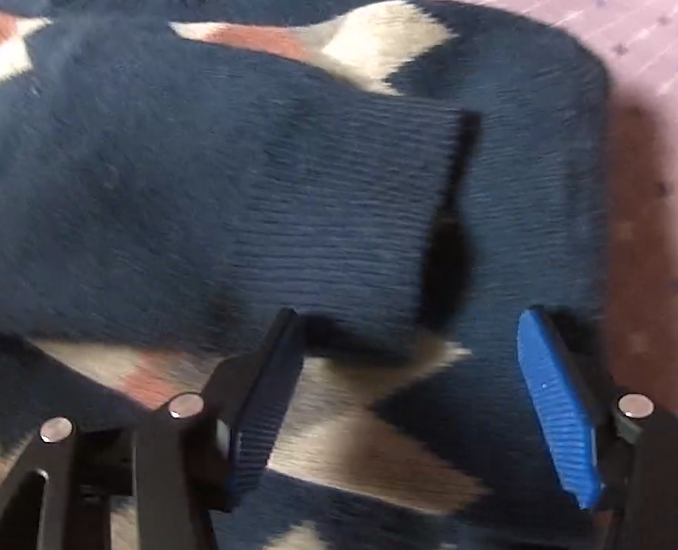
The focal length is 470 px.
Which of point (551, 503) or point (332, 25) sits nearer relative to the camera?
point (551, 503)

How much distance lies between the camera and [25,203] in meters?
0.143

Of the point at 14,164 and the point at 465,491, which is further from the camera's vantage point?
the point at 14,164

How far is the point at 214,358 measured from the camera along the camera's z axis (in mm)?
131

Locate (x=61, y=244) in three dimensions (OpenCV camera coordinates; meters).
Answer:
(-0.093, -0.006, 0.137)

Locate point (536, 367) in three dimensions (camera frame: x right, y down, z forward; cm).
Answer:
(4.4, 2.3, 10.0)

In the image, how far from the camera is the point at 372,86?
0.546ft

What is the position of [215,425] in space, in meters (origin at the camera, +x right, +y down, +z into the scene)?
(-0.023, 0.027, 0.080)

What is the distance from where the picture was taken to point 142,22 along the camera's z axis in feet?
0.632

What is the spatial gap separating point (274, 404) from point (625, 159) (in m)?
0.187

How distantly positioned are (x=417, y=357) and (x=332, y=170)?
6.2cm

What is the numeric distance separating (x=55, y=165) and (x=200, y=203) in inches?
2.59

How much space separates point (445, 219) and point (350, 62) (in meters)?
0.081

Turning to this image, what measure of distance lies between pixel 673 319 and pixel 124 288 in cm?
19.9

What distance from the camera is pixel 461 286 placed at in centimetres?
12.9

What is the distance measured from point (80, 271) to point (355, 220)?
0.292ft

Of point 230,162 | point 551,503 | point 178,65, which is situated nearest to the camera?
point 551,503

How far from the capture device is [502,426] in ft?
0.359

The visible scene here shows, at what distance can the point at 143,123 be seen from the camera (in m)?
0.157

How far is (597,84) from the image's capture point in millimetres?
152

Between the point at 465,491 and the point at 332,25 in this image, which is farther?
the point at 332,25

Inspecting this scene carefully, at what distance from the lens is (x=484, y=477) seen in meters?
0.105

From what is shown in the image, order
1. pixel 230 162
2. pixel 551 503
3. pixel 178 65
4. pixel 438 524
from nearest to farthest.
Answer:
pixel 551 503, pixel 438 524, pixel 230 162, pixel 178 65
